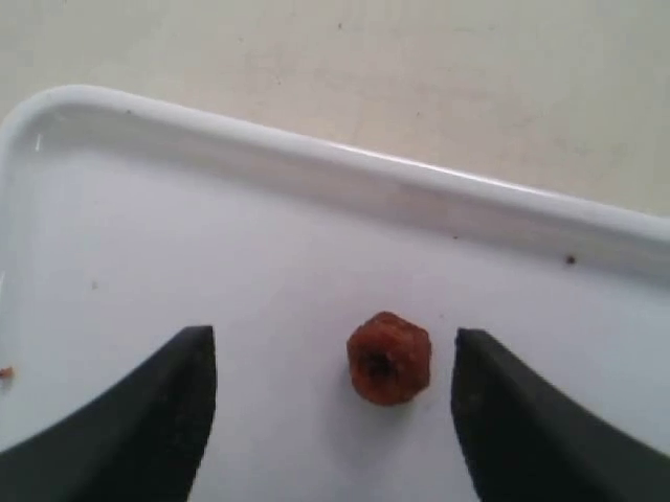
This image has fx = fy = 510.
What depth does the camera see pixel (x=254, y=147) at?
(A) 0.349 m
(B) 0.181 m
B
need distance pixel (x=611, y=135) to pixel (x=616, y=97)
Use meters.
0.012 m
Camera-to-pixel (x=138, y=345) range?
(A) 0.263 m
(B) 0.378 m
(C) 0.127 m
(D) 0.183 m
D
